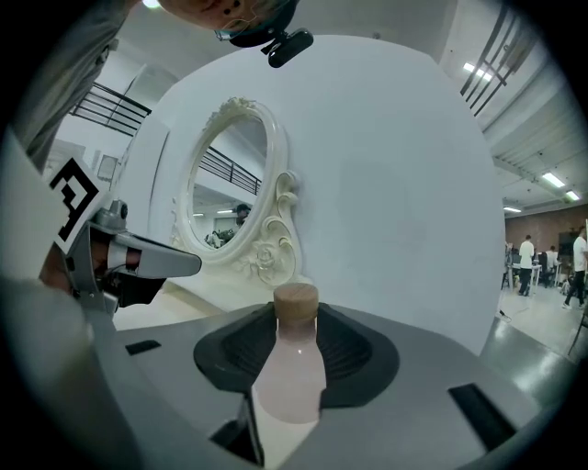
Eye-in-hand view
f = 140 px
Prompt: Would you say the spot at pixel x=362, y=247 lies more than 19 cm from where the camera is? Reply YES or NO.
Response: YES

Prompt: Would you say the wooden cap seen at x=297, y=302 lies more than 10 cm from where the camera is? Reply YES or NO.
Response: NO

Prompt: Would you say the spot at pixel x=325, y=251 lies more than 59 cm from where the camera is? Reply YES or NO.
Response: NO

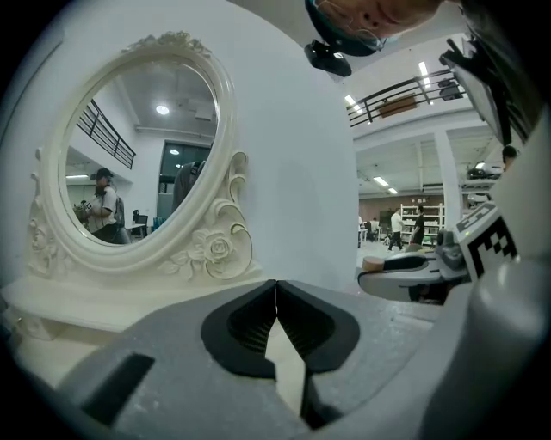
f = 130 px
Prompt: Would you say the spot at pixel x=197, y=238 lies more than 15 cm from where the camera is? Reply YES or NO.
Response: YES

Prompt: Would you say the spot at pixel x=260, y=138 lies more than 20 cm from where the camera is? Reply YES or NO.
Response: YES

Prompt: Would you say the spot at pixel x=164, y=292 lies more than 9 cm from where the camera is? Reply YES or NO.
Response: YES

